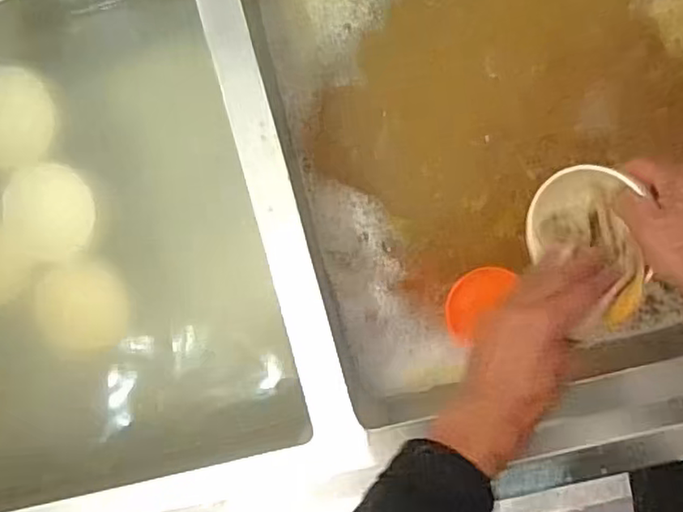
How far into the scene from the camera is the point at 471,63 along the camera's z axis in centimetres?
63.9

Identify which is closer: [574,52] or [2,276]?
[574,52]

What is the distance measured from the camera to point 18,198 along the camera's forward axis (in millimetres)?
692

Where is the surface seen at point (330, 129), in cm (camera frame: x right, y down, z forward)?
(-1.1, -13.7, 65.9)

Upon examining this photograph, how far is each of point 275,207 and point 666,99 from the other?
40.7 centimetres

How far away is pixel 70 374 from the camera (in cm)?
79.4

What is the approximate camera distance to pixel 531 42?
0.63 metres

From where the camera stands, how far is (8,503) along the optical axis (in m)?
0.77

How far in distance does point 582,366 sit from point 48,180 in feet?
2.02

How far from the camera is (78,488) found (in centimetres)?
79.4

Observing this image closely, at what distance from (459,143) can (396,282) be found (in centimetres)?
16.0

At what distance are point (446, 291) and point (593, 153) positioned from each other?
0.668ft

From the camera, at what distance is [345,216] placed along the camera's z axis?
2.122 ft

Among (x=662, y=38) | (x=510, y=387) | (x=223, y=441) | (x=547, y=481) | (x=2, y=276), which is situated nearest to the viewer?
(x=510, y=387)

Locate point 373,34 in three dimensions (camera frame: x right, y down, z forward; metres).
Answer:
(0.034, -0.236, 0.648)

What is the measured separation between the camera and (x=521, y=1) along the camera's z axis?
62.6 cm

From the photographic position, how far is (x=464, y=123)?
0.65 m

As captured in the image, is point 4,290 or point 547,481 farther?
point 4,290

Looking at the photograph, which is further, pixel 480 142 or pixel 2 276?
pixel 2 276

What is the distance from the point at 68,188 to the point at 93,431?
1.017ft

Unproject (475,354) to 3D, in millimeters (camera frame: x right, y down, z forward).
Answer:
(108, 78, 498)

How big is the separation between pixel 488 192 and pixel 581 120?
0.12 metres

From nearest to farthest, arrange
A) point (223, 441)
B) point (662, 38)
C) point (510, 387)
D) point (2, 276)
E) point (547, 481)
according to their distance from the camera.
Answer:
point (510, 387), point (547, 481), point (662, 38), point (223, 441), point (2, 276)
